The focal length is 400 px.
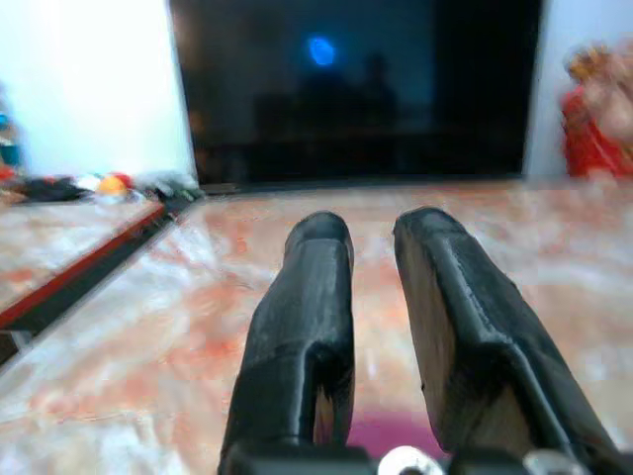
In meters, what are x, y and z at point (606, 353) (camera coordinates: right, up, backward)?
(0.256, -0.106, -0.346)

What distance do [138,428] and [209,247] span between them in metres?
0.372

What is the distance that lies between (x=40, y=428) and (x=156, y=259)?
32.6 centimetres

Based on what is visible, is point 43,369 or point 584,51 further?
point 584,51

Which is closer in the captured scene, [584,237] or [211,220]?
[584,237]

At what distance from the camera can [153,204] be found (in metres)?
0.923

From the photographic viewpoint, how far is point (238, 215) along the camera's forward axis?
82.4 cm

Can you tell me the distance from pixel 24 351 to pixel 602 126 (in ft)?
4.386

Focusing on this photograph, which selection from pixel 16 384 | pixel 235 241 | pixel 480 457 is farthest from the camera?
pixel 235 241

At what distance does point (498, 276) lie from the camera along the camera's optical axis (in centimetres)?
6.9

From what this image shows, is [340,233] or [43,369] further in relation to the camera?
[43,369]

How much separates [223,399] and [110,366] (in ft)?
0.422

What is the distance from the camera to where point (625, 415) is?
0.284 meters

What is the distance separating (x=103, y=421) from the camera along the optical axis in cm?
30.9

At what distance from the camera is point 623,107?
1.060 meters

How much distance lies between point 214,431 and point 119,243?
535 millimetres

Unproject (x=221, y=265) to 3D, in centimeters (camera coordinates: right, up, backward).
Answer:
(-13.9, -4.7, -57.5)

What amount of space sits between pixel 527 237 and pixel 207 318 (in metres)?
0.483

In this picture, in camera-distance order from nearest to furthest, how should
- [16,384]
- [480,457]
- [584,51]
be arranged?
[480,457] → [16,384] → [584,51]

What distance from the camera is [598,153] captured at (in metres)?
1.096

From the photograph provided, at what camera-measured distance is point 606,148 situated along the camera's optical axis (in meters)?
1.085

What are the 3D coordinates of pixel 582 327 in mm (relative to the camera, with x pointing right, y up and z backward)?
(260, -91, -385)

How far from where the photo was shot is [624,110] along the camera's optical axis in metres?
1.060
